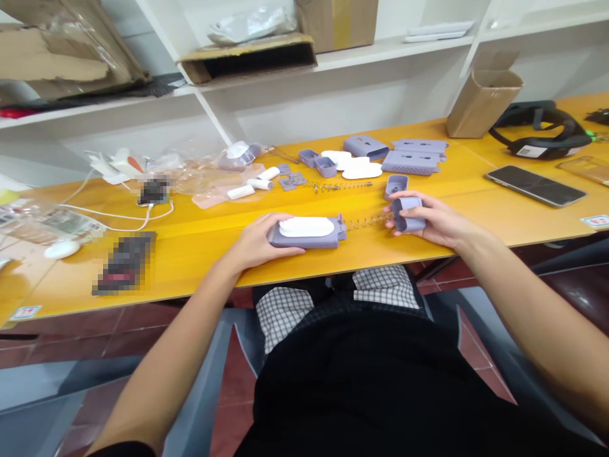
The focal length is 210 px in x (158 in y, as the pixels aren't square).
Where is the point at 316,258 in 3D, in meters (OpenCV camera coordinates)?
(0.021, 0.071, 0.372)

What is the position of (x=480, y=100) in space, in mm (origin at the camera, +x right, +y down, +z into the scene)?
(398, -386, 446)

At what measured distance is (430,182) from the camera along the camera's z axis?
18.13 inches

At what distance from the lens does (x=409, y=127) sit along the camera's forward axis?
61.2cm

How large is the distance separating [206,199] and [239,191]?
8.1 centimetres

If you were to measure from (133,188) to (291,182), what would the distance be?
469 mm

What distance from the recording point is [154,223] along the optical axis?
1.668ft

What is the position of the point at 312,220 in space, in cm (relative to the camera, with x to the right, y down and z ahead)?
(1.5, -1.8, 35.6)

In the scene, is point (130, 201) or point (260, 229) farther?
point (130, 201)

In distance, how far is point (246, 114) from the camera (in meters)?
0.791

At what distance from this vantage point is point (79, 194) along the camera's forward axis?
0.670m

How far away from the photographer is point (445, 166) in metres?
0.493

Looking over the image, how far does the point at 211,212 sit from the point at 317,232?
287 millimetres

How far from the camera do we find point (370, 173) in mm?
497

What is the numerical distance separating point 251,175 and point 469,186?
512 mm

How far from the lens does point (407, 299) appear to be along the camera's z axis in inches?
17.47

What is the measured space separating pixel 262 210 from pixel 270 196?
0.177ft

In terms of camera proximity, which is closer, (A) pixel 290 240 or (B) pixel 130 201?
(A) pixel 290 240

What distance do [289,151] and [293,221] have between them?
0.416 m

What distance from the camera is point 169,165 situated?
25.62 inches
